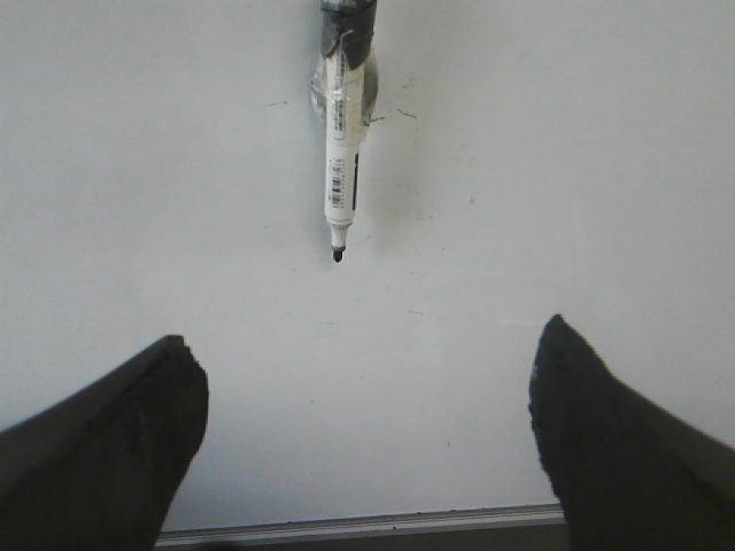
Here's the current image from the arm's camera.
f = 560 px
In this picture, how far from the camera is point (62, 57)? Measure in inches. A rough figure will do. Its depth is about 10 inches.
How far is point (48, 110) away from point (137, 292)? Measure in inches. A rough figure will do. I get 4 inches.
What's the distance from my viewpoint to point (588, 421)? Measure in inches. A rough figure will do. I'd say 4 inches.
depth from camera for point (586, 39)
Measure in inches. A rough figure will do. Roughly 10 inches from the viewpoint.
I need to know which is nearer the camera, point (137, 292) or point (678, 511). Point (678, 511) is closer to the camera.
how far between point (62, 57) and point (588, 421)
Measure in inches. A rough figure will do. Estimated: 10 inches.
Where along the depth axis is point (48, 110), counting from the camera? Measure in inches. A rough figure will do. The camera is 10 inches from point (48, 110).
